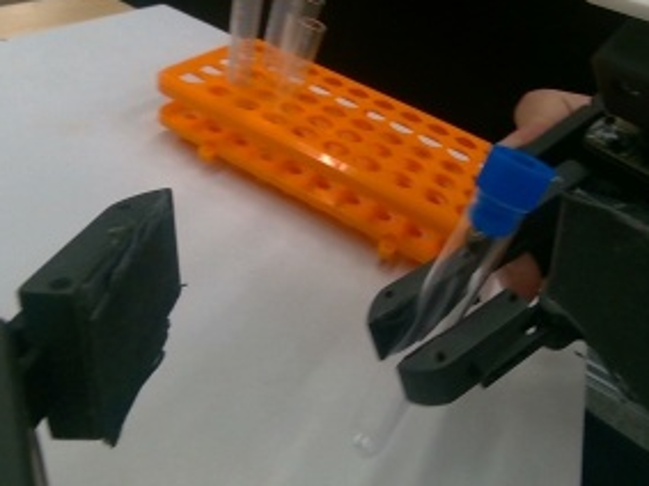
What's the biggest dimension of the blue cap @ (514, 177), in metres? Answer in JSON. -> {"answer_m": 0.021}
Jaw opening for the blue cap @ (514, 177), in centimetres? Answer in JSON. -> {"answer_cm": 1.4}
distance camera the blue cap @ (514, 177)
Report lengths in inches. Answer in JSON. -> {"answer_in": 4.6}
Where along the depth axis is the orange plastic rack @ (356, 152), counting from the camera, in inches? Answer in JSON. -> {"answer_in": 12.4}
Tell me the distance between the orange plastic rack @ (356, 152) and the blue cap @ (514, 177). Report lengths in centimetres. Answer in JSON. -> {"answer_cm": 20.2}
